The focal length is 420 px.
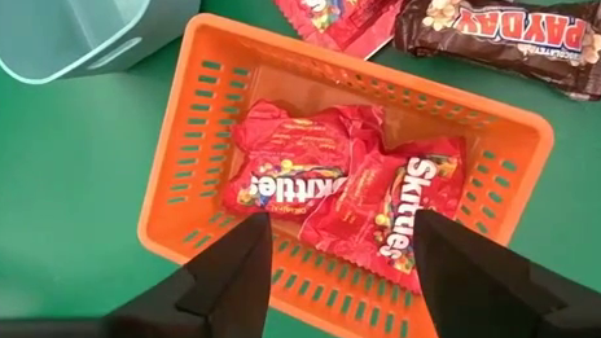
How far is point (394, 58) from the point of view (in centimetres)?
21.3

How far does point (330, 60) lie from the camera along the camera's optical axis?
0.166m

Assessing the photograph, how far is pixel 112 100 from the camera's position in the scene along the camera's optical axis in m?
0.264

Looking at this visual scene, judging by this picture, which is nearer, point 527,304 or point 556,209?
point 527,304

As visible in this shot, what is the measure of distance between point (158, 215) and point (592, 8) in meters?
0.215

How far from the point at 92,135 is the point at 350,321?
19.9cm

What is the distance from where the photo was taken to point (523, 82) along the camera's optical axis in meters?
0.199

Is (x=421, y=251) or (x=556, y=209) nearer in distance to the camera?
(x=421, y=251)

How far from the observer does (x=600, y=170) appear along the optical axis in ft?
0.641

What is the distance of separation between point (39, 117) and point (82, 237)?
8.6 cm

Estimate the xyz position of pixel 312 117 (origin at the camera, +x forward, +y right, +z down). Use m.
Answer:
(0.217, 0.006, -0.027)

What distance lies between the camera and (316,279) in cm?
21.4

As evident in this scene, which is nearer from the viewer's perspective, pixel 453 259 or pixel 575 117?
pixel 453 259

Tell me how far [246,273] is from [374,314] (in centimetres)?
15.3

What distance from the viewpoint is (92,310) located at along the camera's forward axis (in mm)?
290

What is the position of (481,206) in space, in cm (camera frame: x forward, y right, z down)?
(18.8, 8.1, 1.7)

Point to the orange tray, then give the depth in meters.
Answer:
[198,139], 0.211 meters

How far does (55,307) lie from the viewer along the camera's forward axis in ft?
0.981
